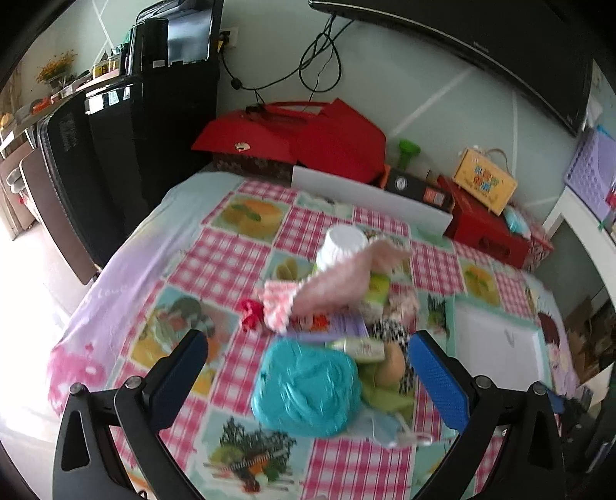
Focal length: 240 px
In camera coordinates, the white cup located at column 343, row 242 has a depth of 26.6 cm.
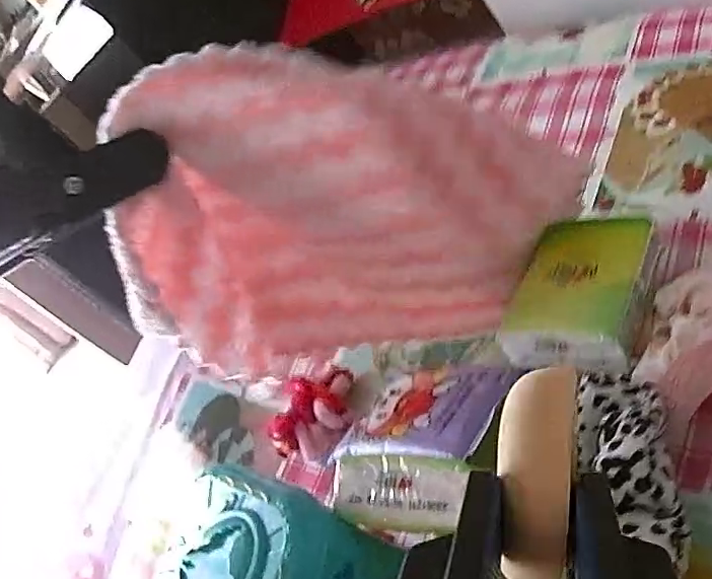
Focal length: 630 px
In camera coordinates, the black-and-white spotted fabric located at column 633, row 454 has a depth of 15.8 cm.
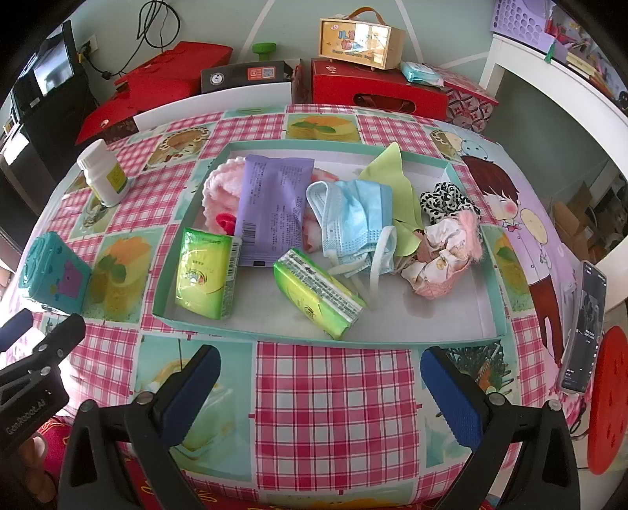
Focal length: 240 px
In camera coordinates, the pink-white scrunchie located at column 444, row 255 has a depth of 16.6 cm.
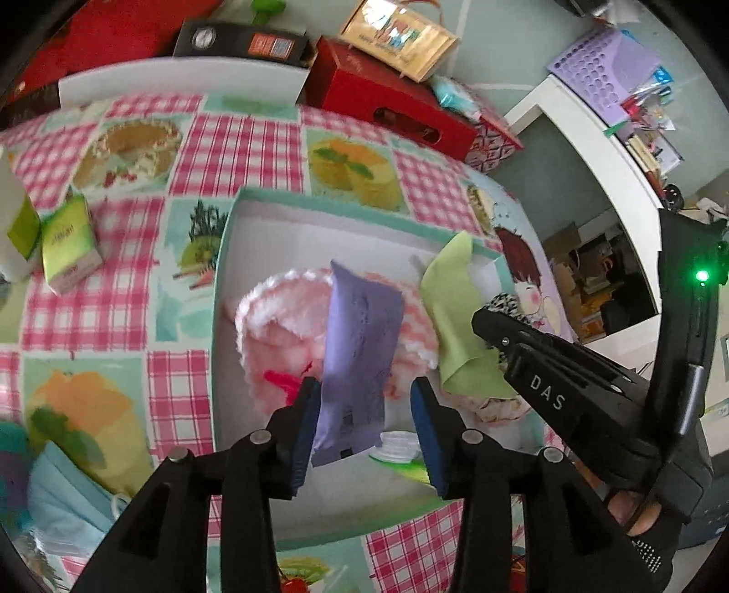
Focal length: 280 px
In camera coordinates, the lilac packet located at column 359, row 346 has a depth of 14.2 cm.
